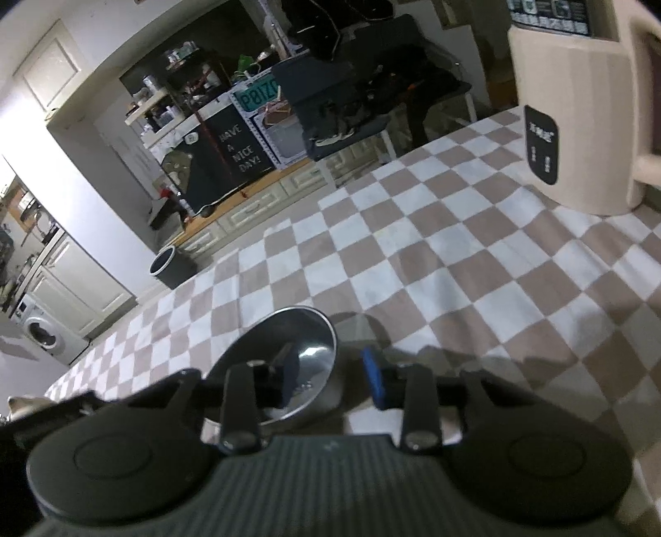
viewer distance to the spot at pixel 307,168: 177.3 centimeters
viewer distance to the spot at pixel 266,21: 122.7 centimeters
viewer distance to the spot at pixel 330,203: 37.4 centimeters
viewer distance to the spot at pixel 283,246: 35.7 centimeters
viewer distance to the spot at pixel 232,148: 162.8 centimeters
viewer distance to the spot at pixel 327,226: 34.8 centimeters
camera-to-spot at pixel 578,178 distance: 18.6 centimeters
